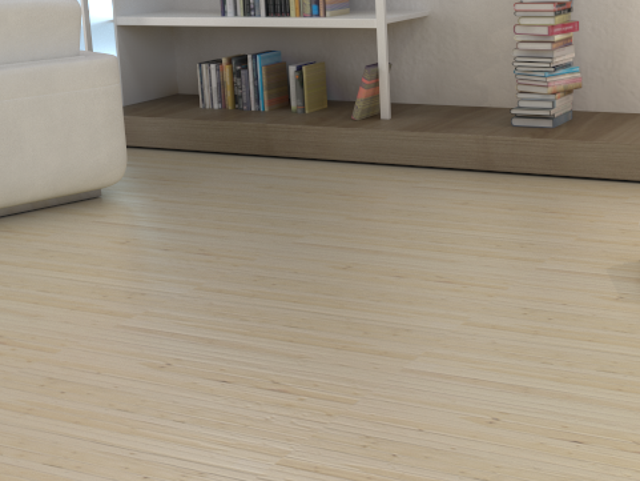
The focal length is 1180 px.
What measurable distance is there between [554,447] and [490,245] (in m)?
1.54

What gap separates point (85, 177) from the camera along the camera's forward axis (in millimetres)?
4797

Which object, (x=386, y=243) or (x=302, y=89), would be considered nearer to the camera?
(x=386, y=243)

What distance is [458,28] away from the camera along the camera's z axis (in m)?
5.67

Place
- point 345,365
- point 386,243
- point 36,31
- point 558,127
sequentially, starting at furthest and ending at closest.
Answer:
point 558,127
point 36,31
point 386,243
point 345,365

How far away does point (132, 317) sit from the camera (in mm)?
3430

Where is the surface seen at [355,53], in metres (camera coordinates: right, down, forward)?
(0.18, -0.95, 6.01)

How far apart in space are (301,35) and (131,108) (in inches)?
37.7

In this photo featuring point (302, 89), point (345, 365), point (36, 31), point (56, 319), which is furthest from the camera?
point (302, 89)

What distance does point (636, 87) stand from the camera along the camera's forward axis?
5.27 m

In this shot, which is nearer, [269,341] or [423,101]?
[269,341]

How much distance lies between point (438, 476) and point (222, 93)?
156 inches

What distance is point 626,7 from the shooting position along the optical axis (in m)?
5.20

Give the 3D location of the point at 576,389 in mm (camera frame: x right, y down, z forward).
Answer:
(594, 346, 2707)

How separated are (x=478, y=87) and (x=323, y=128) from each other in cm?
85

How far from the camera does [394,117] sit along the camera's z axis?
5.52 metres

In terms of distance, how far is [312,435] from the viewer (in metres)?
2.58

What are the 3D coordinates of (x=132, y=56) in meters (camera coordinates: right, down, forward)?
(-0.98, -0.97, 6.32)

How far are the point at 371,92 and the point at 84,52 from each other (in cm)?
132

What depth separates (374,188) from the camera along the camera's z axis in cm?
484

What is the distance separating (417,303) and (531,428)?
2.98 ft

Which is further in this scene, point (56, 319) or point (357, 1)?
point (357, 1)

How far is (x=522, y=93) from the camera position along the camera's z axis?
202 inches
